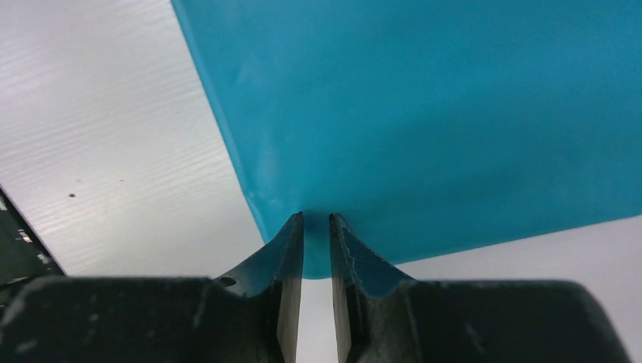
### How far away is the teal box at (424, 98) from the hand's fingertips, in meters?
Approximately 0.088m.

